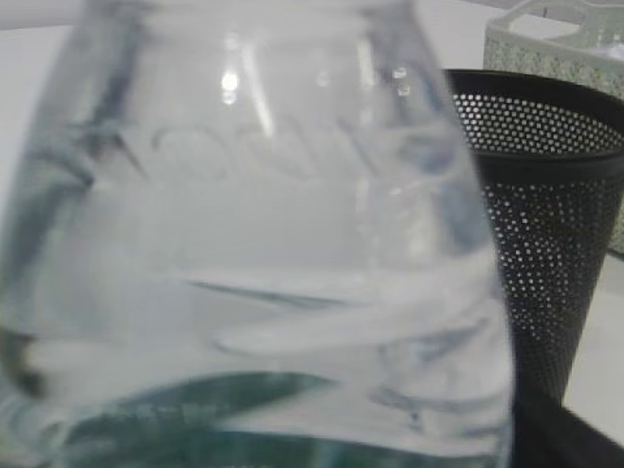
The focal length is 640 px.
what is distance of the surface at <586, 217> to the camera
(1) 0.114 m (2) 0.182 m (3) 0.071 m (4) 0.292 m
2
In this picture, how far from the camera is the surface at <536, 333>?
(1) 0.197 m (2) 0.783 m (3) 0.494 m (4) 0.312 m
1
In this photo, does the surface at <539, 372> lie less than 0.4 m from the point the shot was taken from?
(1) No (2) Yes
2
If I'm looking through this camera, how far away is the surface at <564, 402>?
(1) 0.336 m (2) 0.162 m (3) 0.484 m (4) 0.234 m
4
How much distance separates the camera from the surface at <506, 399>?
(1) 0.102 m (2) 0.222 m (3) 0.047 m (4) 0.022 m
1
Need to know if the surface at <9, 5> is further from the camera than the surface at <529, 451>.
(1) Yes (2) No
1
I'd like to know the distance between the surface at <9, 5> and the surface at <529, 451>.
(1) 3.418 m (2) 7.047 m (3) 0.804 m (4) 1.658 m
3
